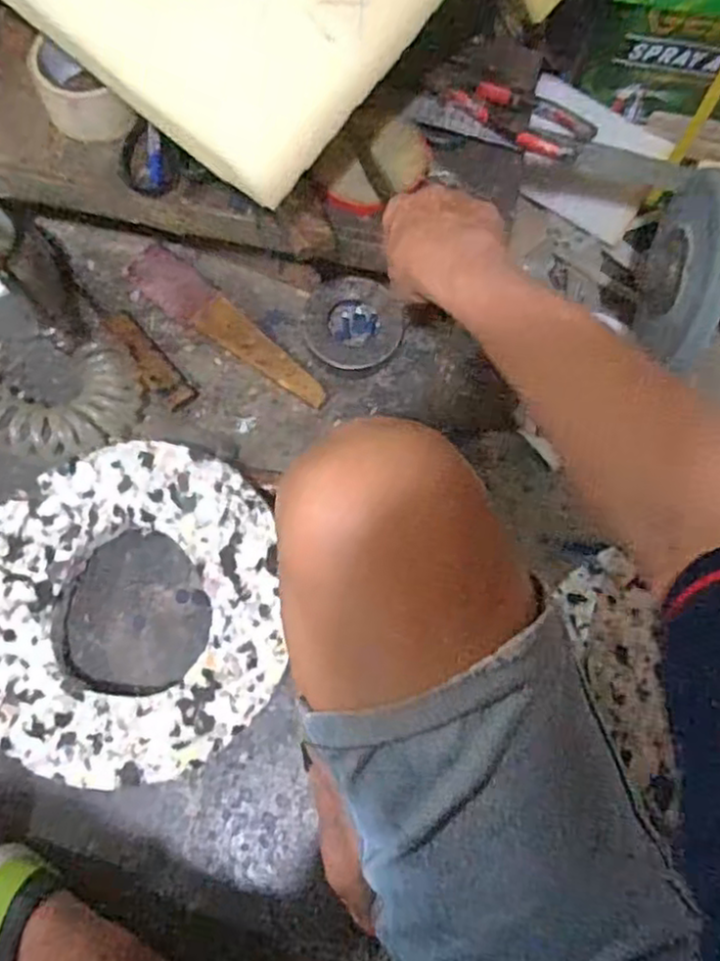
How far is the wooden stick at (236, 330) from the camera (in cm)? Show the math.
Edges: (138, 257), (319, 408)
True span parallel to the image plane ≈ 25.7 cm
Apparent span = √((319 - 138)² + (408 - 257)²) = 236 px
Focal length ≈ 700 px
Distance from the camera = focal length × true span / apparent span = 700 × 25.7 / 236 = 76.2 cm
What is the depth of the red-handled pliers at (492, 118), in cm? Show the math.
Edges: (416, 99), (591, 146)
True span parallel to the image plane ≈ 16.0 cm
Apparent span = √((591 - 416)² + (146 - 99)²) = 181 px
Distance from the camera = focal length × true span / apparent span = 700 × 16.0 / 181 = 61.9 cm
